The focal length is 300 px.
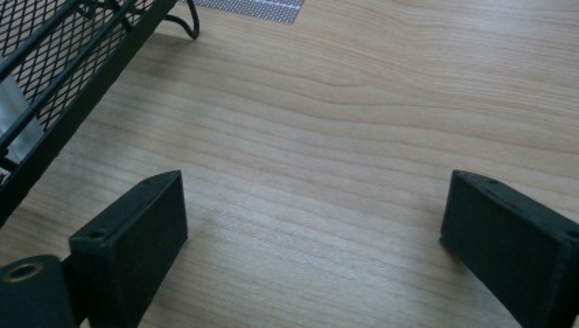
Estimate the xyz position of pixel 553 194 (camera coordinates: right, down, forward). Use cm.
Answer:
(9.5, 1.1, 10.6)

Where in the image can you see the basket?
[60, 62]

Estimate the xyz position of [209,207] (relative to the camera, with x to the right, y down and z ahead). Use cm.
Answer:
(-2.8, 1.6, 10.7)

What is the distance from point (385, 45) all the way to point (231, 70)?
0.075m

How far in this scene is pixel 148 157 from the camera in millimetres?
117

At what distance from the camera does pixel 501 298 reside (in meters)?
0.067

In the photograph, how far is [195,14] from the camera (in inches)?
5.63

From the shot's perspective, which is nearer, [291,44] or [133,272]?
[133,272]

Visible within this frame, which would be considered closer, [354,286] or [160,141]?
[354,286]

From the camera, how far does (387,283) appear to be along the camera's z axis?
0.093m

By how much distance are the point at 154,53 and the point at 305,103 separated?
0.080 meters

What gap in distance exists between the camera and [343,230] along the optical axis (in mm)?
102

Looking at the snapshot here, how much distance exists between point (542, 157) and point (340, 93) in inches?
3.22

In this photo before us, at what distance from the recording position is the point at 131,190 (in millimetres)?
73

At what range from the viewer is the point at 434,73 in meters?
0.134

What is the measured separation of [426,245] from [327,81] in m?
0.078

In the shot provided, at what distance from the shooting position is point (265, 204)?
0.350 feet

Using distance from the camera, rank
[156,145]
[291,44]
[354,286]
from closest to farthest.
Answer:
1. [354,286]
2. [156,145]
3. [291,44]
